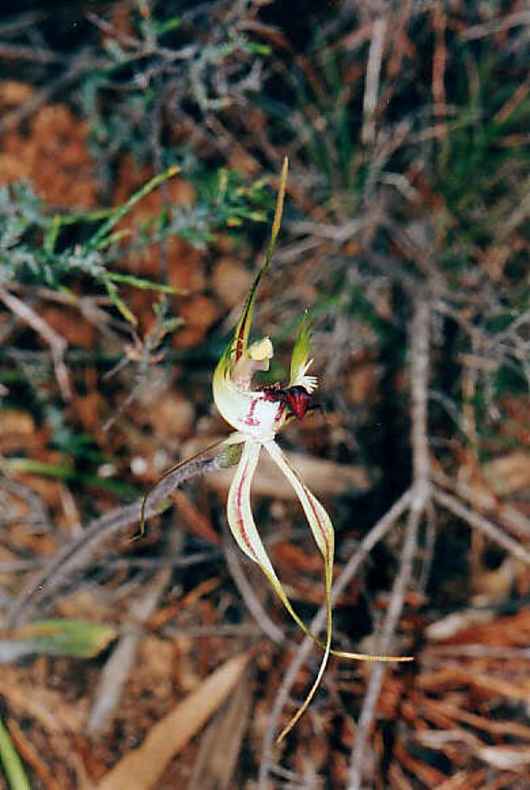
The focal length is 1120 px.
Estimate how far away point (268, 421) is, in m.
0.171
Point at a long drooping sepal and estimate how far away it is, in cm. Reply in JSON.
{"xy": [325, 550], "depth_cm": 17.1}
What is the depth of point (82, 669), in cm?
25.4
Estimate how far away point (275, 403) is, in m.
0.171
